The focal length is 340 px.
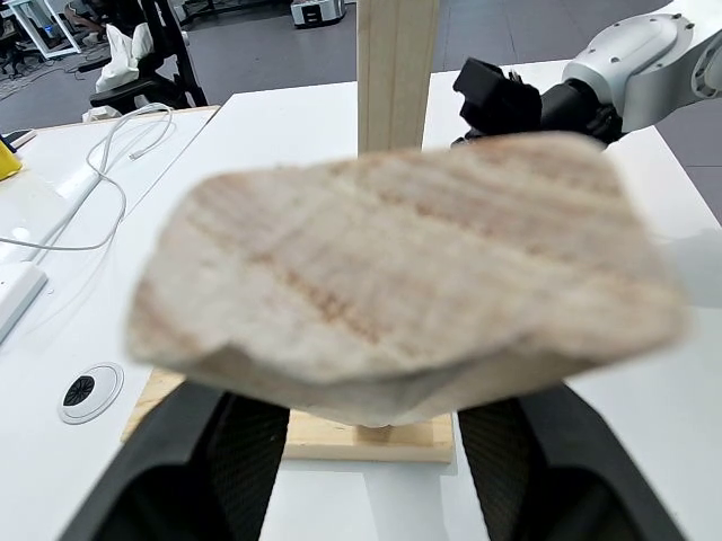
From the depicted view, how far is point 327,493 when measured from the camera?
222mm

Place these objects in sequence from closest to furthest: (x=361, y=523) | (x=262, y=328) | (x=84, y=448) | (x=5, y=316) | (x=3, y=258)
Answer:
1. (x=262, y=328)
2. (x=361, y=523)
3. (x=84, y=448)
4. (x=5, y=316)
5. (x=3, y=258)

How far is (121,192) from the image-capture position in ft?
1.738

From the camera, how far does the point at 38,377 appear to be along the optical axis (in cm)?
32.9

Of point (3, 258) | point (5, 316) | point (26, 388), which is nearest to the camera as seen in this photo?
point (26, 388)

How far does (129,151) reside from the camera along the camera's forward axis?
2.018ft

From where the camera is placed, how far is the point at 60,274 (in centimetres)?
42.5

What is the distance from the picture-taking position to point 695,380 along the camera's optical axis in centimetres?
23.9

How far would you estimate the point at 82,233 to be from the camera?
1.553ft

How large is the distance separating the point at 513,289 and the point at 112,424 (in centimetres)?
35.4

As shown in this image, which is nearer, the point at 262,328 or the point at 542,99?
the point at 262,328

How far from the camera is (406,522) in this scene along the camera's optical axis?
208 millimetres

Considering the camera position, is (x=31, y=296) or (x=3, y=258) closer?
(x=31, y=296)

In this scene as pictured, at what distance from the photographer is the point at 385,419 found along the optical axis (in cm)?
7.0

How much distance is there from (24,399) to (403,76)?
0.426m

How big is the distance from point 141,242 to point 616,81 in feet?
1.643

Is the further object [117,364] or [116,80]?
[116,80]

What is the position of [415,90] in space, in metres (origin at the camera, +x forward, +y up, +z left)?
(0.104, 0.063, -0.014)

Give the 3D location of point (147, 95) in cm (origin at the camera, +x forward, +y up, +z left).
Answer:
(126.6, 74.3, 81.7)

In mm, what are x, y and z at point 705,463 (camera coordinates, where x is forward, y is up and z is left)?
(207, -104, -209)

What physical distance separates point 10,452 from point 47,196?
46.6 centimetres

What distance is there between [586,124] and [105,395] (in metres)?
0.430

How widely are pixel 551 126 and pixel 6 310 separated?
1.828ft
